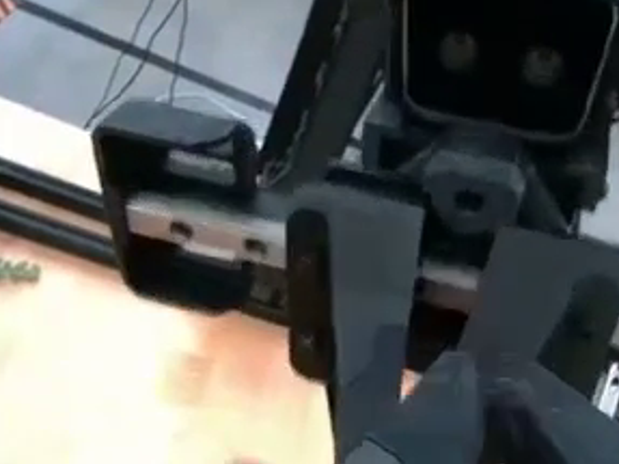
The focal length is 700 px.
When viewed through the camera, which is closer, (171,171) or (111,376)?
(171,171)

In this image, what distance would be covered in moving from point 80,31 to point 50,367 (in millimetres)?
2123

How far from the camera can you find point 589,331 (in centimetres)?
14.2

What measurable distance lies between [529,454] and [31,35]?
256.8 cm

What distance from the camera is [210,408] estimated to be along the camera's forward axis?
0.621m

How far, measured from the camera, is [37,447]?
55.3 centimetres

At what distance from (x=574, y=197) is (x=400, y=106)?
1.88 inches

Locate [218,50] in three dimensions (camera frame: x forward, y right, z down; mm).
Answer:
(2741, -324, -676)

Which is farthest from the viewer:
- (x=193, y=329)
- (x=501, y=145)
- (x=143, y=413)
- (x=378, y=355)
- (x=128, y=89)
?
(x=128, y=89)

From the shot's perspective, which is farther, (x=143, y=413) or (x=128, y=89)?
(x=128, y=89)

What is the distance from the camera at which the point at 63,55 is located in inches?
93.91

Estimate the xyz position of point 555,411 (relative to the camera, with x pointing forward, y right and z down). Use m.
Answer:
(0.079, 0.029, 0.021)

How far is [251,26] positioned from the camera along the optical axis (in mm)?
2966

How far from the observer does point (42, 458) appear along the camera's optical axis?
21.57 inches

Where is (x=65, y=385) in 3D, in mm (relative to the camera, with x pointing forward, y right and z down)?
(597, -195, 125)

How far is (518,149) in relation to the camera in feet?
0.527

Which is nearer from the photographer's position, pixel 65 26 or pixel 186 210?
pixel 186 210

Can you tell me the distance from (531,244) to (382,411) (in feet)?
0.154

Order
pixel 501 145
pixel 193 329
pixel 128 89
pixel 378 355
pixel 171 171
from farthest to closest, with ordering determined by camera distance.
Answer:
1. pixel 128 89
2. pixel 193 329
3. pixel 171 171
4. pixel 501 145
5. pixel 378 355

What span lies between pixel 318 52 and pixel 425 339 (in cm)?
115.4

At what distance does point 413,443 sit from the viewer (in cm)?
7.3

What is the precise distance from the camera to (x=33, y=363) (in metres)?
0.603

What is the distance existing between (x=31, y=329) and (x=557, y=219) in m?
0.554
